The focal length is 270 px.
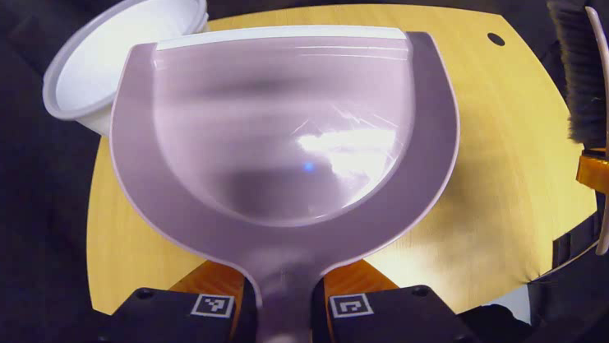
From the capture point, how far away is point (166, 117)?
0.146 meters

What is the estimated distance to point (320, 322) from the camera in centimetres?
7.6

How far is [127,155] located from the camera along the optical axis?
119mm

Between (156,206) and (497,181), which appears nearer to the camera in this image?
(156,206)

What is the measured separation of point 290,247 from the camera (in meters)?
0.130

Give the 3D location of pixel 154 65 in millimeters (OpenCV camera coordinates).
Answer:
(-97, -76, 136)

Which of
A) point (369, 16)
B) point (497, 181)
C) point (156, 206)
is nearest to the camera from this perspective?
point (156, 206)

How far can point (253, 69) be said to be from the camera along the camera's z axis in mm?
144

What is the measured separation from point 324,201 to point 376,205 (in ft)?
0.100

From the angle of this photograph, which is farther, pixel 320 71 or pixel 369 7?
pixel 369 7

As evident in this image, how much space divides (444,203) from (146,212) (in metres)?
0.337

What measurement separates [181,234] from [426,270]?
0.973 ft

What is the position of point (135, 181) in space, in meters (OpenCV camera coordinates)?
(-0.087, 0.008, 0.117)

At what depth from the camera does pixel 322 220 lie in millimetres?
149

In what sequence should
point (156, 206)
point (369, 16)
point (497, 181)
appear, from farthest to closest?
point (369, 16)
point (497, 181)
point (156, 206)

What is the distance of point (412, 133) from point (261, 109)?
0.095 m

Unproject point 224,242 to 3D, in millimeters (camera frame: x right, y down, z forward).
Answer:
(-40, 42, 126)

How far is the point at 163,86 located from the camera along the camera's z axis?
14.2 centimetres

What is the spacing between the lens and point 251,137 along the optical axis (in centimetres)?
15.4

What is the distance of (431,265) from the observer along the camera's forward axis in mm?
290

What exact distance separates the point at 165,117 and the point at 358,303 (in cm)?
15.4

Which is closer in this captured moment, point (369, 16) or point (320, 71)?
point (320, 71)

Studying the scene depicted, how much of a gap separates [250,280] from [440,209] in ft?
0.960
